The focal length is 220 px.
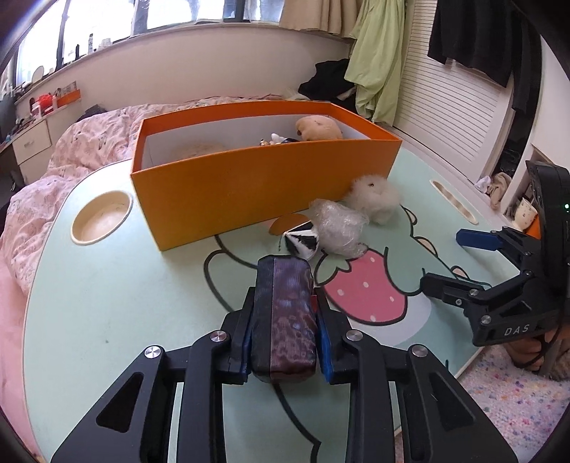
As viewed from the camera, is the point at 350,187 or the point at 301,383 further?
the point at 350,187

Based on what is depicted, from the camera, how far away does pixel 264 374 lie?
74 mm

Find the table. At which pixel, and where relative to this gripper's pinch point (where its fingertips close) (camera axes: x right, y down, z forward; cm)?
(106, 285), offset (-12.2, -0.3, -1.8)

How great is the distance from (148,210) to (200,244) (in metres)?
0.048

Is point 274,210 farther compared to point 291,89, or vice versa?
point 291,89

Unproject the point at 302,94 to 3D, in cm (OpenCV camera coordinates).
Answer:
(11.8, -87.4, 111.8)

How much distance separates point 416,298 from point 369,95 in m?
1.045

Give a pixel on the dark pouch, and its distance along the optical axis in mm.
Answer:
(285, 316), 87 mm

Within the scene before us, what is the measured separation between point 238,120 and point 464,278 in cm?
28.1

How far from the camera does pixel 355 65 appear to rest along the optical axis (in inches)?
30.33

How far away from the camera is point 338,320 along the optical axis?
3.46 inches

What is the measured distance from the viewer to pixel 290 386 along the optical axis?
0.093m

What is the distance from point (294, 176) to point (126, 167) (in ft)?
0.722

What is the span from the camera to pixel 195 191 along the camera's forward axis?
0.118 m

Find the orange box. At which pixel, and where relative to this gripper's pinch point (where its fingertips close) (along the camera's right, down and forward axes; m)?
(249,185), offset (-0.021, -0.069, 0.005)

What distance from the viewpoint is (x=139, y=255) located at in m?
0.134

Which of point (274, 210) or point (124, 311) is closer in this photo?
point (124, 311)

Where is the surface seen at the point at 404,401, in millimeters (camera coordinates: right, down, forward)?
(43, 58, 53)

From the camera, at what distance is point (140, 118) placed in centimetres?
57.9

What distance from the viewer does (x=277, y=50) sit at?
92.9cm
